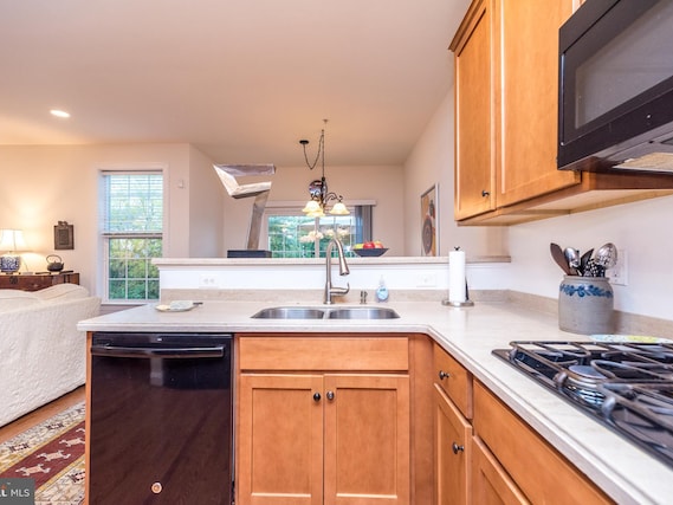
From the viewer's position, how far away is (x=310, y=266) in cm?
202

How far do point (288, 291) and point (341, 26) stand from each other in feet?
5.74

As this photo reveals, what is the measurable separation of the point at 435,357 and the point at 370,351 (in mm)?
252

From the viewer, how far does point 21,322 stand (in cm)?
232

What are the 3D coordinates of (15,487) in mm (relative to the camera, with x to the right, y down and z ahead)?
(-1600, 1176, 1656)

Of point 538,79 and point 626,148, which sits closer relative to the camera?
point 626,148

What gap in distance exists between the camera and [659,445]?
481mm

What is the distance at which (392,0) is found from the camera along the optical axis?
1.98 meters

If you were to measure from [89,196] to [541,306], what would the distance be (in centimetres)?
531

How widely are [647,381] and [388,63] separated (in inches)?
103

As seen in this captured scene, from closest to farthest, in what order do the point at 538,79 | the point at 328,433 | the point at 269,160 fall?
1. the point at 538,79
2. the point at 328,433
3. the point at 269,160

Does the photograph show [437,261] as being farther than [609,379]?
Yes

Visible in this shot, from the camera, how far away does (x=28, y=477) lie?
1.76 meters

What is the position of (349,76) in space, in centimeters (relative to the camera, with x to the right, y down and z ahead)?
(11, -147, 281)

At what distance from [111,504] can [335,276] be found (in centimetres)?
142

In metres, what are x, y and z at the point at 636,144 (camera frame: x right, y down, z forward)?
(0.64, -0.23, 0.72)

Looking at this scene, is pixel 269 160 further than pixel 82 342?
Yes

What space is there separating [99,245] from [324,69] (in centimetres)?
389

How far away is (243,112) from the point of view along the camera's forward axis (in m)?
3.53

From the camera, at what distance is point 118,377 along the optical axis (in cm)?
135

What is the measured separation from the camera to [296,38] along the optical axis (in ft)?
7.59

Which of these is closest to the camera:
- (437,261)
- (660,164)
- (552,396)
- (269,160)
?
(552,396)

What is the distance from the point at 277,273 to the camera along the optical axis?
203 centimetres
